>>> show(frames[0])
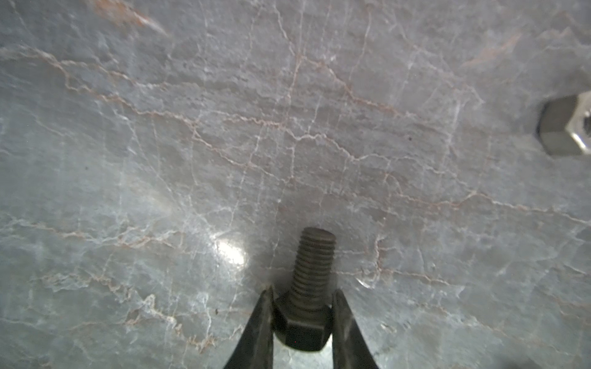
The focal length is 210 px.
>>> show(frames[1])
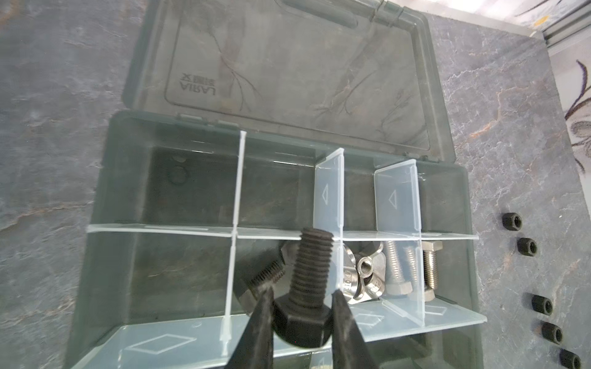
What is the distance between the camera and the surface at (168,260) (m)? 0.157
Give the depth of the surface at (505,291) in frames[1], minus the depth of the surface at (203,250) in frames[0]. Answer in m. 0.179
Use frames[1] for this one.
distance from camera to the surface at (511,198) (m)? 0.305
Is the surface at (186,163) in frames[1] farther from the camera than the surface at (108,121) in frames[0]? Yes.
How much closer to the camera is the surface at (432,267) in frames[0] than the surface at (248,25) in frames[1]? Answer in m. 0.103
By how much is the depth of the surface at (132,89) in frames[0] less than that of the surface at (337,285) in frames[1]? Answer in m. 0.055
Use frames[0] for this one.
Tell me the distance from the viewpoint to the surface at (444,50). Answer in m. 0.090
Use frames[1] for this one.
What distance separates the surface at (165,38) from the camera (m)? 0.180
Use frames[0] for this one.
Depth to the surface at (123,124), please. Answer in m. 0.089
